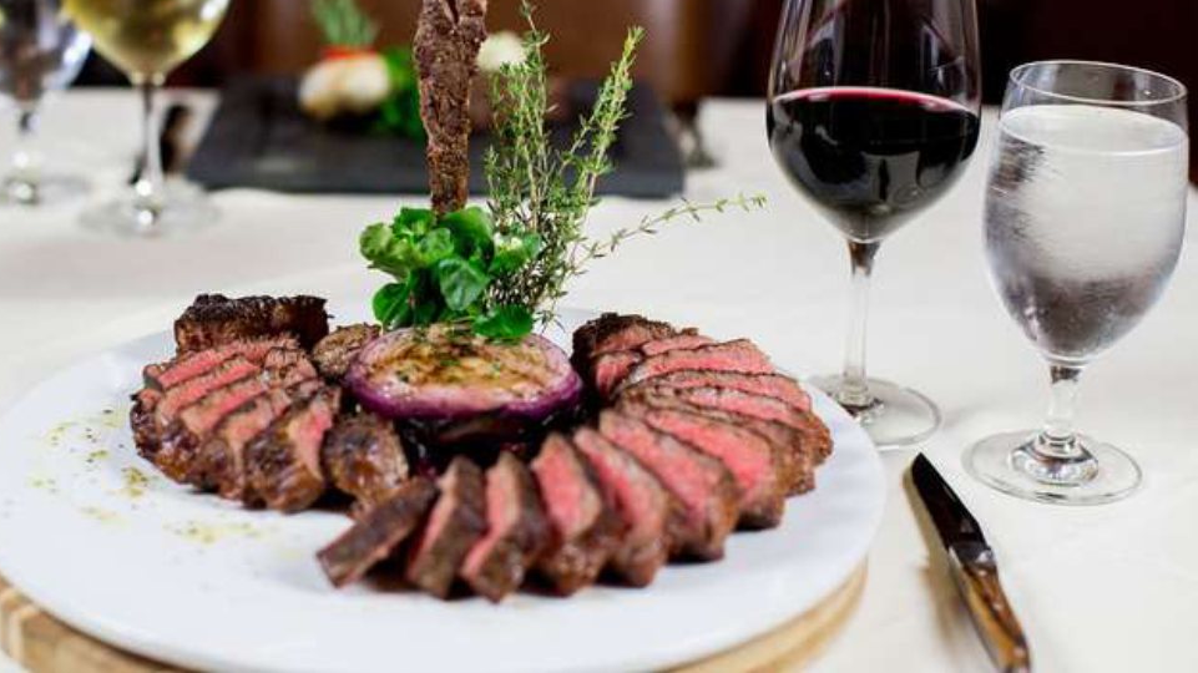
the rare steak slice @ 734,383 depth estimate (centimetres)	108.4
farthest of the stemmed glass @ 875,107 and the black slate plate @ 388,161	black slate plate
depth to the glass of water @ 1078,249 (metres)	1.104
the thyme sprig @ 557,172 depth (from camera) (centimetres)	114.3
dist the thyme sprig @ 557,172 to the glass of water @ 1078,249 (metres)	0.209
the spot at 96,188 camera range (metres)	1.572
